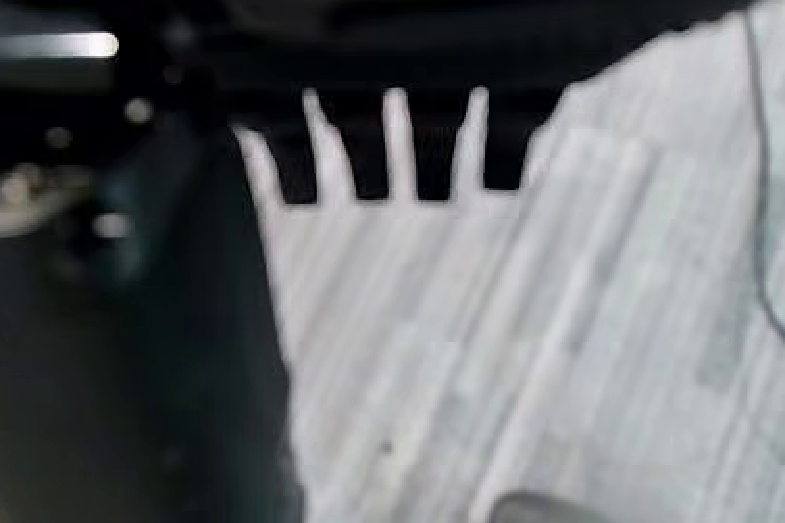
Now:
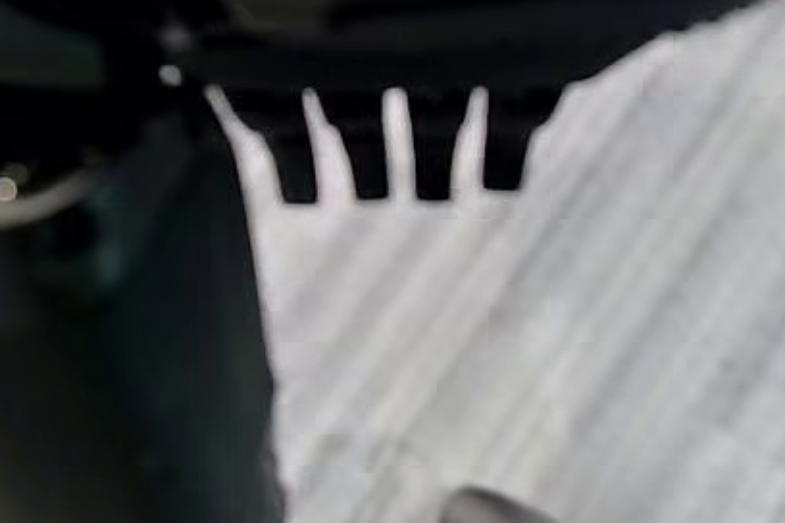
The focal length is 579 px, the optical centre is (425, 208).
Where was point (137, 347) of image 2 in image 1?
on the gripper
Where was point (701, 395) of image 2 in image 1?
[393, 302]
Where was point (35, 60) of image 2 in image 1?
on the gripper
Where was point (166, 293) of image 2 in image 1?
on the gripper
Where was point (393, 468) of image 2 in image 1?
hidden
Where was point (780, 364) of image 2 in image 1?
[450, 263]
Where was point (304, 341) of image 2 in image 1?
hidden
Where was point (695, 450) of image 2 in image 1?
[391, 348]
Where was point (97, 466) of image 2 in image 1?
on the gripper
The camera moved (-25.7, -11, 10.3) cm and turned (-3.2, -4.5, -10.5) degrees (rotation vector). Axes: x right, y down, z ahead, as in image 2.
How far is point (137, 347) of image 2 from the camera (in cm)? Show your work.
Same point in image 1: it moves with the camera, so can't triangulate
Depth by eye ~ 7.1 cm
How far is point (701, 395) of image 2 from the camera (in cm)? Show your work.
Same point in image 1: (393, 302)
Lens distortion: small
Without the rotation = (393, 302) rotated by (3.2, 4.5, 10.5) degrees = (425, 266)
Parallax in x = 425 - 701 = -276 px
Pixels from centre = 425 - 425 = 0 px
Depth = (focal length * move right - pixels from centre * move ahead) / parallax = (579 * (-25.7) - 0 * 10.3) / (-276) = (-14880.3 - 0) / (-276) = -14880.3 / (-276) = 53.9 cm
